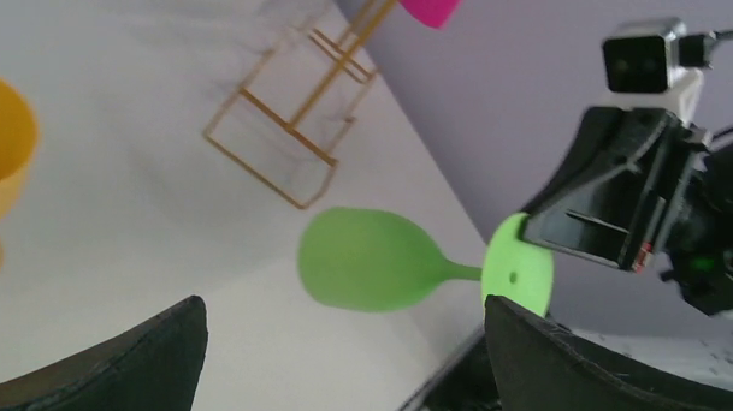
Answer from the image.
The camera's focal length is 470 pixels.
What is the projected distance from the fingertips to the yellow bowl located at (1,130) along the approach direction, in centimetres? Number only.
15.0
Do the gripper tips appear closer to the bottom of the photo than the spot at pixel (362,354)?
no
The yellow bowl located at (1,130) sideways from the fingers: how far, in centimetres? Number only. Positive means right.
-20.5
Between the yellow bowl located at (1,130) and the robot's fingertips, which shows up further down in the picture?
the robot's fingertips
